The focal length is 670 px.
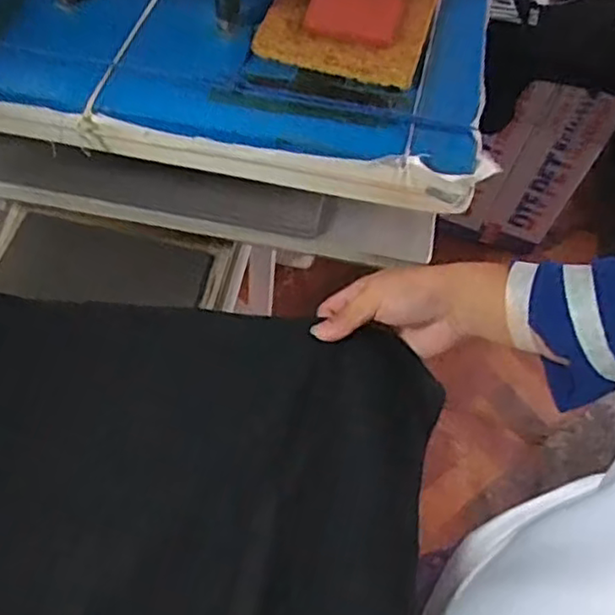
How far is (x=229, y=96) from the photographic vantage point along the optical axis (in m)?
0.542

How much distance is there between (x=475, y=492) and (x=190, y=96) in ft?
3.752

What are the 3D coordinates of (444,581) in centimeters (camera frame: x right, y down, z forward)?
(11.6, 23.6, 58.9)

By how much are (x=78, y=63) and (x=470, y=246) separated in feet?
4.638

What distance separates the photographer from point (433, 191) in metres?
0.542

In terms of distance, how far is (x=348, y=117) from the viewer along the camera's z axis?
53.9 cm

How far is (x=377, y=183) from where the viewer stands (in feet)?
1.792

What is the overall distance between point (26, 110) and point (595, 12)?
1.118 meters

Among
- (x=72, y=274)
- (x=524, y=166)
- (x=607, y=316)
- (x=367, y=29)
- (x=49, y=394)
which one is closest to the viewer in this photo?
(x=607, y=316)

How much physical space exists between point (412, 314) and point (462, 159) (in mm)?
130

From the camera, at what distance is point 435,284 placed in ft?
1.759

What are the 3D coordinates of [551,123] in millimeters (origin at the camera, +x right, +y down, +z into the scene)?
(502, -383, 1425)

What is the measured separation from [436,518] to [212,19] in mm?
1131

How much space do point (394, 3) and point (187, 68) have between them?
199mm

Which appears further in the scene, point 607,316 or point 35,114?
point 35,114

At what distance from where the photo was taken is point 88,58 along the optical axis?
553mm

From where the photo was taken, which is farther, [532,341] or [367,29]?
[367,29]

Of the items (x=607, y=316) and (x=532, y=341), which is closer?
(x=607, y=316)

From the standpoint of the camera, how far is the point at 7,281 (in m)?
0.758

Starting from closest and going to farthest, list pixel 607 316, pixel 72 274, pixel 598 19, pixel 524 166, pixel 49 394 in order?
pixel 607 316 → pixel 49 394 → pixel 72 274 → pixel 598 19 → pixel 524 166

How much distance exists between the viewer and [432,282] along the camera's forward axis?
537 mm

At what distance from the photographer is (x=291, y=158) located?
21.17 inches

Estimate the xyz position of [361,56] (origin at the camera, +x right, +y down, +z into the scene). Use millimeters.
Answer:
(45, -213, 568)
